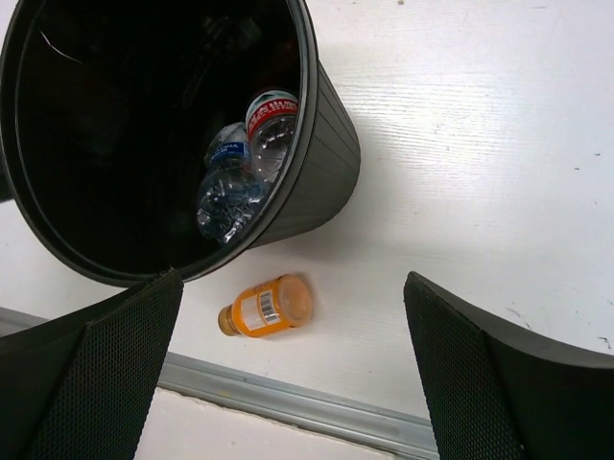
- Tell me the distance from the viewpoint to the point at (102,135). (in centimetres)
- 33.0 cm
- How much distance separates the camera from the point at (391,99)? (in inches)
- 17.1 in
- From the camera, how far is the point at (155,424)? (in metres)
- 0.558 m
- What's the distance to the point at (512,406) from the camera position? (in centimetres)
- 7.0 cm
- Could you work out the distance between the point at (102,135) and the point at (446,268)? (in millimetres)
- 372 mm
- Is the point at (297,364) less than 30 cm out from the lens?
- nope
